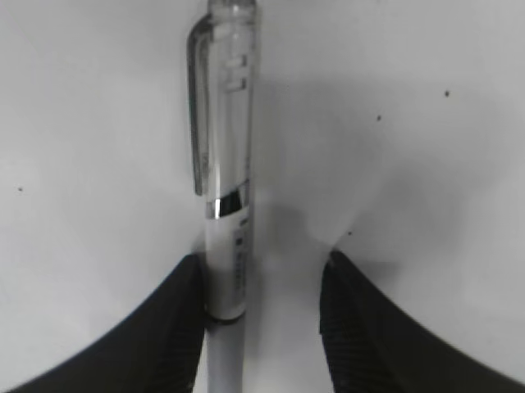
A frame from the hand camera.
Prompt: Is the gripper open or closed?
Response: The gripper is open.

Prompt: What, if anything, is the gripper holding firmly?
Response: Nothing

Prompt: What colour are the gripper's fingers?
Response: Black

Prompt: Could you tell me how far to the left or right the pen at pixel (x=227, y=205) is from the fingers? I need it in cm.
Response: 0.8 to the left

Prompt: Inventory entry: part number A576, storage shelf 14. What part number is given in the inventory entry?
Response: The part number is A576.

